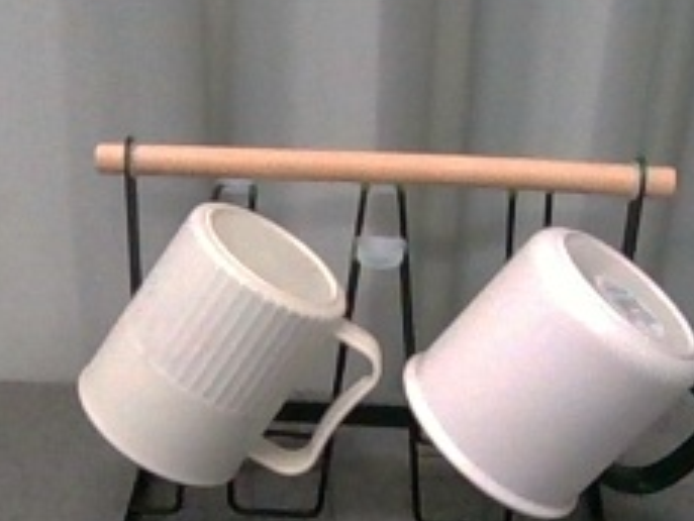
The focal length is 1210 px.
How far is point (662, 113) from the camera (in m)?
0.640
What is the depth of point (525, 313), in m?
0.466
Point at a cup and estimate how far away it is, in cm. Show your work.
Location: (234, 313)
Opposite edges: (162, 476), (312, 253)
Size in pixels = sqrt((312 - 162)**2 + (476 - 253)**2) = 269 px
True size ~ 11.4 cm
Distance = focal length * true size / size in pixels = 1210 * 11.4 / 269 = 51.3 cm
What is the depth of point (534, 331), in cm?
46.3
